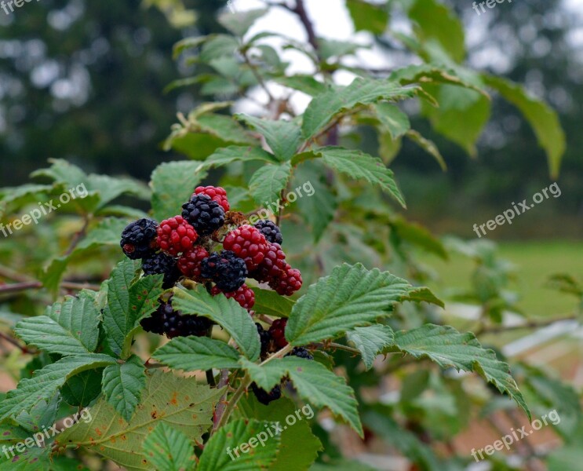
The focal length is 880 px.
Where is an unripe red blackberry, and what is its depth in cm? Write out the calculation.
Position in the image: (247, 245)
Endpoints: (231, 231), (262, 260)
Size in the image = √((262 − 231)² + (260 − 231)²) = 42 px
Physical size ≈ 1.8 cm
Distance from the camera = focal length × physical size / size in the image = 880 × 1.8 / 42 = 37.7 cm
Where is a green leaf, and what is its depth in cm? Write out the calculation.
Position in the image: (344, 303)
Endpoints: (286, 330), (400, 278)
Size in the image = √((400 − 286)² + (330 − 278)²) = 125 px
Physical size ≈ 5.2 cm
Distance from the camera = focal length × physical size / size in the image = 880 × 5.2 / 125 = 36.6 cm
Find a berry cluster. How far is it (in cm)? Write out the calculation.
Position in the image: (209, 260)
Endpoints: (123, 233), (300, 286)
Size in the image = √((300 − 123)² + (286 − 233)²) = 185 px
Physical size ≈ 8.0 cm
Distance from the camera = focal length × physical size / size in the image = 880 × 8.0 / 185 = 38.1 cm
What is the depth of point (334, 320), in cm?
35.8
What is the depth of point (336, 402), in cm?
32.9
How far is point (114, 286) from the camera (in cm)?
37.8
